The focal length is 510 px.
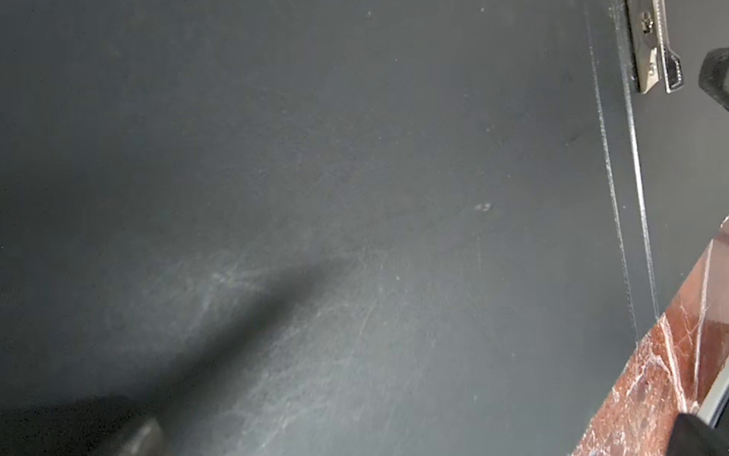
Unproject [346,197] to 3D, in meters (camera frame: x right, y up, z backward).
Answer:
(-0.004, 0.008, -0.125)

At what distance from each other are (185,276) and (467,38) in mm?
94

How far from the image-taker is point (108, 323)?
0.327ft

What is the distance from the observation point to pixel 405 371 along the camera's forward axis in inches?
5.74

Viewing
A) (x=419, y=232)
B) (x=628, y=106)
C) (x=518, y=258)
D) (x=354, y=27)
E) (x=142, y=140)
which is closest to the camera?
(x=142, y=140)

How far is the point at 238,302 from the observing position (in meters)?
0.114

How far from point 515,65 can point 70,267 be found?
0.128m

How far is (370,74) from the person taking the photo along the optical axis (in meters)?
0.123

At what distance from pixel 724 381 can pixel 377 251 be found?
306 millimetres

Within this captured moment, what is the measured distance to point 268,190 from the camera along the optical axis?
0.114m

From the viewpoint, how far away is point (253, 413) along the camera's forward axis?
0.120 meters

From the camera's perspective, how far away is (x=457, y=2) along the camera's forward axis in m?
0.136

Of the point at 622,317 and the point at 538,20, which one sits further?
the point at 622,317

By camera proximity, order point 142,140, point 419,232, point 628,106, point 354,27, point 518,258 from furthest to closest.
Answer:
1. point 628,106
2. point 518,258
3. point 419,232
4. point 354,27
5. point 142,140

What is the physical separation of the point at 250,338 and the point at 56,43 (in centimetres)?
6.4

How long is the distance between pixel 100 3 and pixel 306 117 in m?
0.044

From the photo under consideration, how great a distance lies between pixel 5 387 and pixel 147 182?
0.120ft

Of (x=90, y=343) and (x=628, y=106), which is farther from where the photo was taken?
(x=628, y=106)

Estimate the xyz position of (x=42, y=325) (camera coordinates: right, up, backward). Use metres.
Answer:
(-0.053, -0.014, -0.094)

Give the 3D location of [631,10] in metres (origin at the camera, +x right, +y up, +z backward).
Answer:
(0.112, 0.085, -0.195)

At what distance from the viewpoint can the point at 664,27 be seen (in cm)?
20.7

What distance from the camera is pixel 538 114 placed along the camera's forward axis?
16.6cm

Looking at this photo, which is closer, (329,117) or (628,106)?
(329,117)
